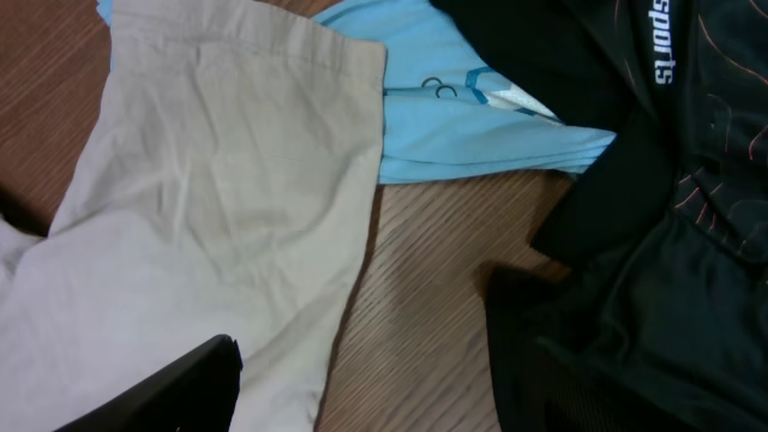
Fingertips to the black garment at (654, 324): how far? Use cm. No need to be exact.

24 cm

